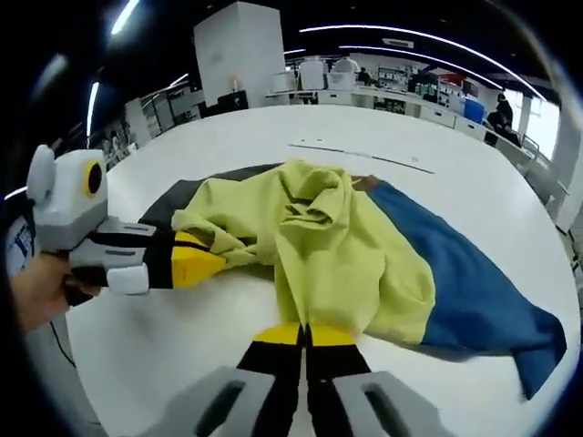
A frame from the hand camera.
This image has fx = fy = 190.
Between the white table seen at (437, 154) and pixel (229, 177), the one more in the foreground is pixel (229, 177).
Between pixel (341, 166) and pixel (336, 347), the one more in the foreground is pixel (336, 347).
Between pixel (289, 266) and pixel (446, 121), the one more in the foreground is pixel (289, 266).
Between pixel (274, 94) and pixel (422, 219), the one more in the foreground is pixel (422, 219).
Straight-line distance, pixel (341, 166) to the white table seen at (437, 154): 26 centimeters.
